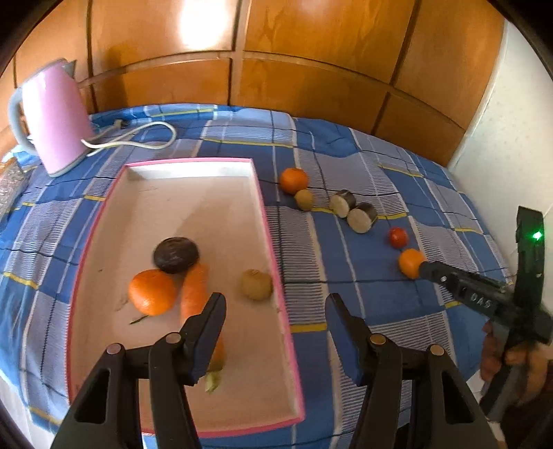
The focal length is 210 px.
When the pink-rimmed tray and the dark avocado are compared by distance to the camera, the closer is the dark avocado.
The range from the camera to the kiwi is 17.1 cm.
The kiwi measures 2.9 cm across.
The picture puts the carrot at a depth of 15.7 cm.
